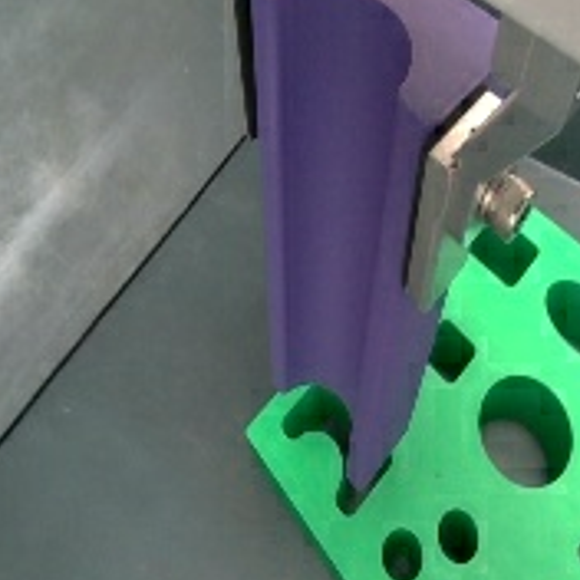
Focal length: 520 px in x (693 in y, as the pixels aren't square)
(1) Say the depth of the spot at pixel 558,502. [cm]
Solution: That's 27.2 centimetres.
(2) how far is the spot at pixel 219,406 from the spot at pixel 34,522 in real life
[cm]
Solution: About 13.9 centimetres apart.
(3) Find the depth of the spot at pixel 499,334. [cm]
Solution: Depth: 32.1 centimetres.
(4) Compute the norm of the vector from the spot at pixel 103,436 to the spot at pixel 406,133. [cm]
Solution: Roughly 34.0 centimetres in a straight line.
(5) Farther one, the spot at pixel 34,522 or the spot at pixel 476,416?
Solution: It would be the spot at pixel 34,522.
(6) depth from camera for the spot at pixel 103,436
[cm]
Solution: The camera is 38.8 centimetres from the spot at pixel 103,436.
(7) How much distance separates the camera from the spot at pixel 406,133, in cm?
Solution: Looks like 10.8 centimetres.
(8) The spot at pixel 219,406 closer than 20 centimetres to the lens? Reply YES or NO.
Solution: NO
